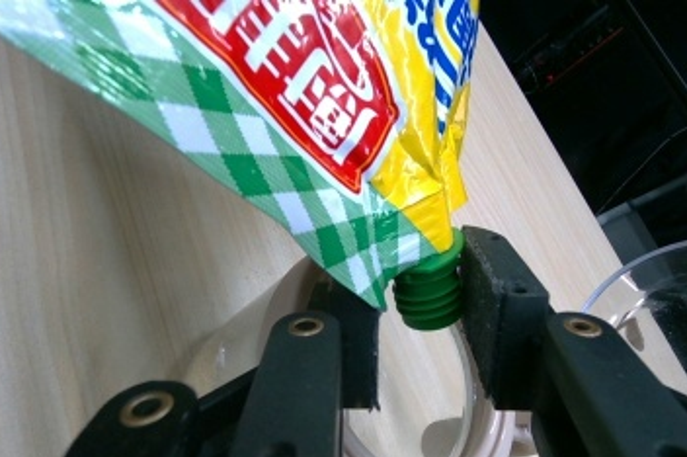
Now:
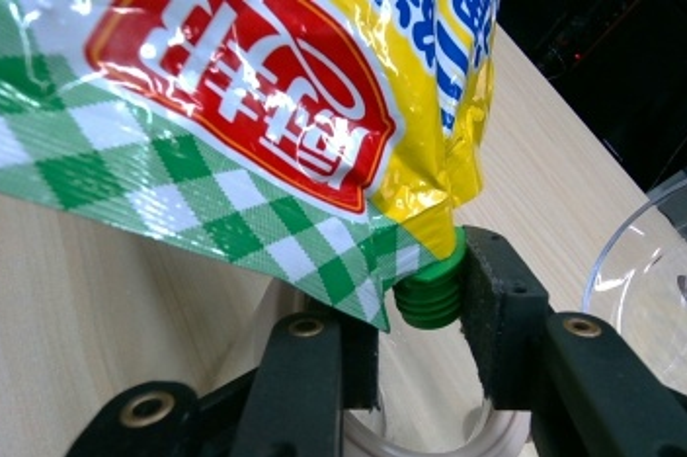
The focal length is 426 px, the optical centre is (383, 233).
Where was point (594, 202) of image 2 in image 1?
[556, 226]
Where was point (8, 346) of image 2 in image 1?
out of view
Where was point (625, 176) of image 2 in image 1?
[585, 205]
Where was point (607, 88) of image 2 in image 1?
[573, 114]
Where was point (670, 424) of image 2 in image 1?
on the gripper
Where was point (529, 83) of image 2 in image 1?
[512, 101]
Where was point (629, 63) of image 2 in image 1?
[596, 93]
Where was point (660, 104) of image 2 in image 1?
[617, 137]
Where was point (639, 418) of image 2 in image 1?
on the gripper
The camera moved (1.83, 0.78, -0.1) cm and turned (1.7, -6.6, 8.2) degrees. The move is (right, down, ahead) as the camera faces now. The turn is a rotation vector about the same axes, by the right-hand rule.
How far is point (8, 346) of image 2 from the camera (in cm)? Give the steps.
Same point in image 1: out of view, so can't triangulate
Depth by eye ≈ 14.4 cm
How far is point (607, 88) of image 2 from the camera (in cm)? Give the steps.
Same point in image 1: (573, 114)
Lens distortion: small
With the camera's turn undone = (573, 114) rotated by (-1.7, 6.6, -8.2) degrees = (614, 90)
Shift in x = 614 - 607 = 7 px, too small to triangulate
Depth by eye ≈ 165.0 cm
